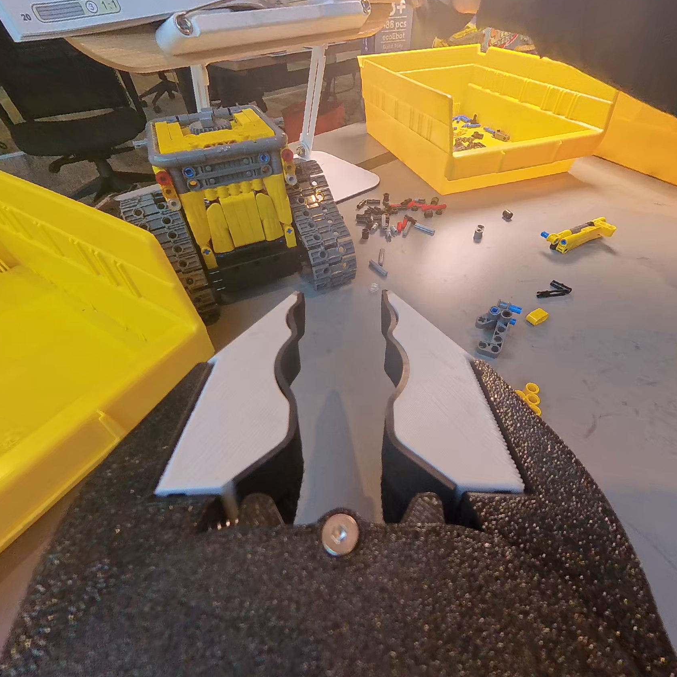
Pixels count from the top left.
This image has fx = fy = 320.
* **measured depth of the surface at (263,29) (mm):** 259
* **the surface at (374,61) camera range (mm):** 483
* **the surface at (212,532) z distance from camera (mm):** 55
* **the surface at (212,532) distance from the surface at (263,29) (mm):** 353
* **the surface at (290,372) vs the surface at (89,324) nearer:** surface at (290,372)
* **the surface at (3,55) camera distance (mm):** 1424
* **the surface at (151,357) observed depth (mm):** 175
